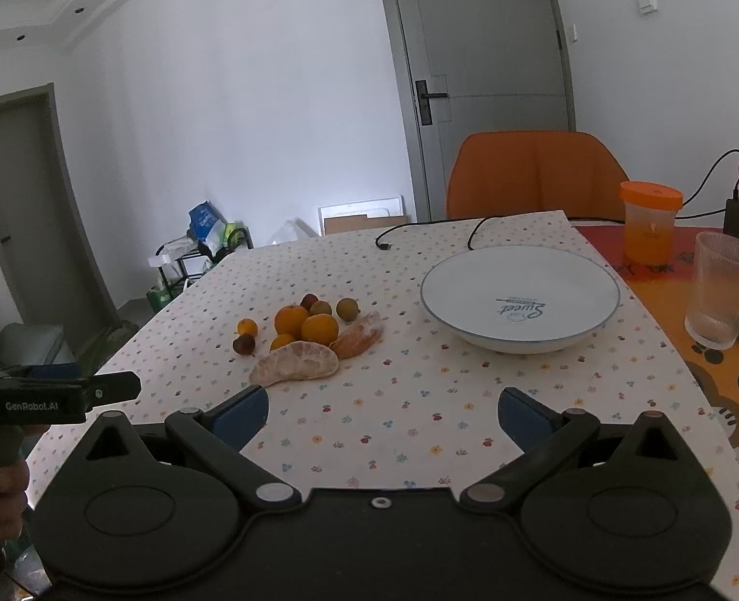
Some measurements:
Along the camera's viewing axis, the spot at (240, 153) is 1.83m out.
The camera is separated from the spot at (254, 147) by 1.81m.
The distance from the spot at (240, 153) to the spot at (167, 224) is 0.75m.
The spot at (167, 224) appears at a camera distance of 2.11m.
